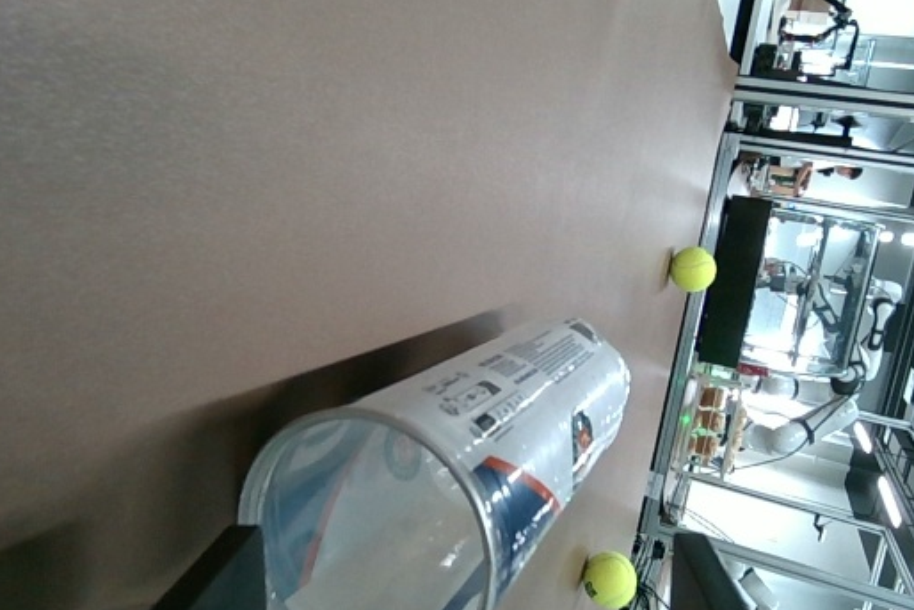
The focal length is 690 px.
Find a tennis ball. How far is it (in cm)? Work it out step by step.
Pixel: (610, 577)
Endpoints: (609, 552), (609, 607)
Size in the image = 607 − 552 = 55 px
True size ≈ 6.5 cm
Distance from the camera = focal length × true size ÷ size in the image = 690 × 6.5 ÷ 55 = 81.5 cm
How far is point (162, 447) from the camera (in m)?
0.157
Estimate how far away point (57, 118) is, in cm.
11.8
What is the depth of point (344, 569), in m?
0.214
